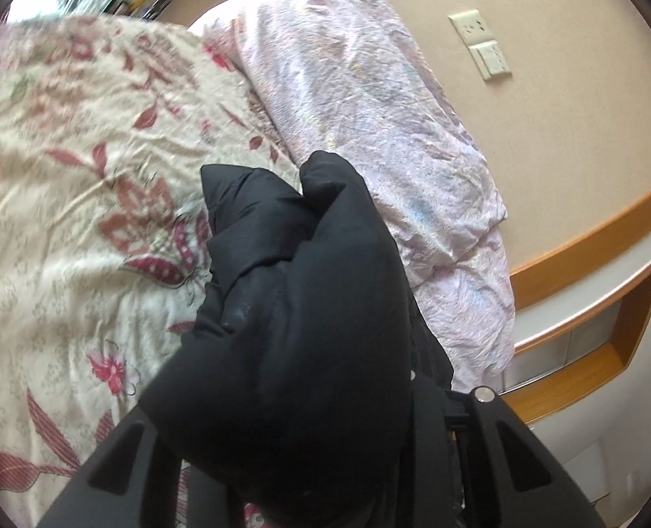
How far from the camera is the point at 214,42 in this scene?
0.893ft

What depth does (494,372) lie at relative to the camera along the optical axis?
0.676m

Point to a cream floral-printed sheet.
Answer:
(73,158)

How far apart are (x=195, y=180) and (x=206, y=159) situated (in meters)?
0.031

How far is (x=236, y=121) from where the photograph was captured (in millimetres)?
263

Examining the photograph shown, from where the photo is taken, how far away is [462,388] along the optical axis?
1.960 feet

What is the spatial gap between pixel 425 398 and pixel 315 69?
410mm

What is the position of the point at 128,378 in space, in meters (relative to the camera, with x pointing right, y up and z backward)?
(-0.090, -0.053, -0.090)

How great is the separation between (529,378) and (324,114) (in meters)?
1.959

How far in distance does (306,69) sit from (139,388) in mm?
406

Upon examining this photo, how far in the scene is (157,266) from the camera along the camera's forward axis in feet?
0.417

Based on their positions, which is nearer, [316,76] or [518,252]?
[316,76]

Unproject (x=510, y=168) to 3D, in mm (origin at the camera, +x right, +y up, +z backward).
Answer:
(446, 229, -503)

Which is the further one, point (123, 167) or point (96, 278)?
point (123, 167)

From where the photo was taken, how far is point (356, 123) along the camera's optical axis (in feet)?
1.207

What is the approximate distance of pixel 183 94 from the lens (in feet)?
0.623

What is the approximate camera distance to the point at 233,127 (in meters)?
0.253

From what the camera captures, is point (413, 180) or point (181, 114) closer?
point (181, 114)
